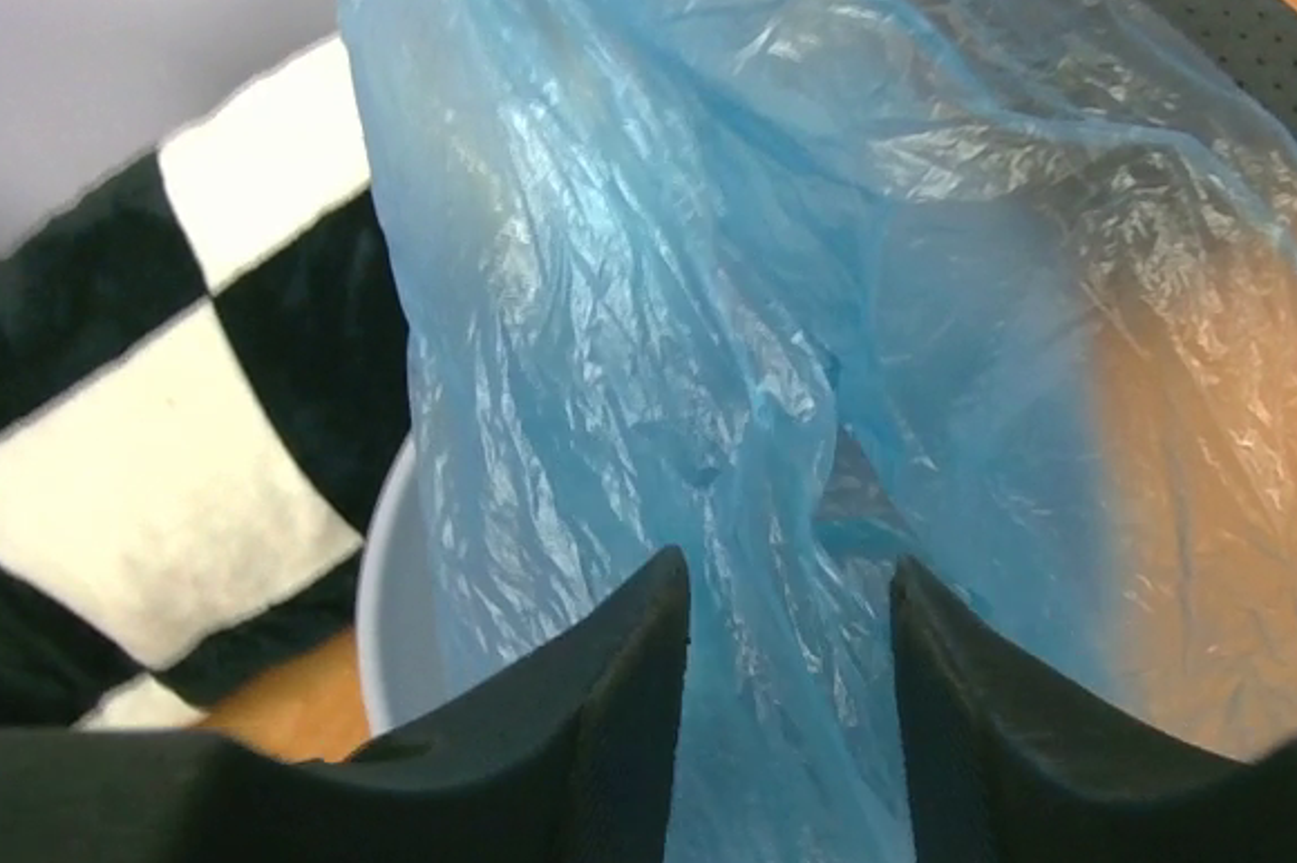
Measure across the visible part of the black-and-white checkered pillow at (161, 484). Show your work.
Real size ≈ 26.9 cm
Edges: (11, 253), (275, 660)
Apparent size = √((275 - 11)² + (660 - 253)²) = 485 px
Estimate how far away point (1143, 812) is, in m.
0.044
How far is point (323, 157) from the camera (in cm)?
49.4
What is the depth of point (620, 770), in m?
0.094
